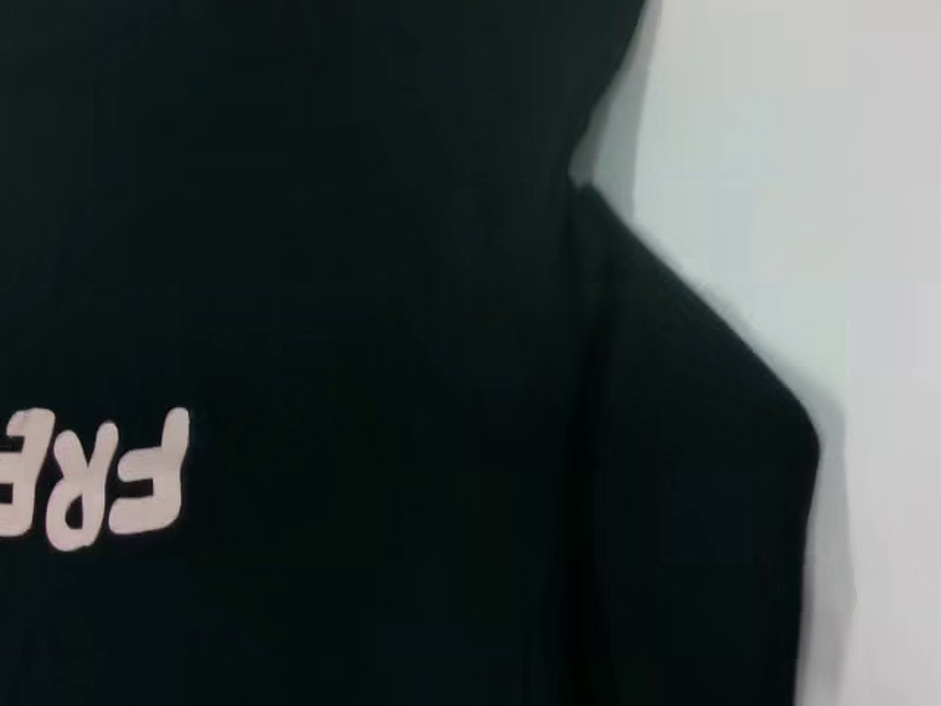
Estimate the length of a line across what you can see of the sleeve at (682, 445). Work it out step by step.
Physical size ≈ 6.9 cm
Edges: (572, 447), (817, 443)
Size in the image = √((817 - 572)² + (447 - 443)²) = 245 px
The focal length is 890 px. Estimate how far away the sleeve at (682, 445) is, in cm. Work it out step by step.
Distance from the camera = focal length × physical size / size in the image = 890 × 6.9 / 245 = 25.1 cm
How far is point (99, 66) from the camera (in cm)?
45.8
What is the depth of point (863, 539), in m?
0.227
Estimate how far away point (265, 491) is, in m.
0.316
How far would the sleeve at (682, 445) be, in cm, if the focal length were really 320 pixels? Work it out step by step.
Distance from the camera = focal length × physical size / size in the image = 320 × 6.9 / 245 = 9.0 cm
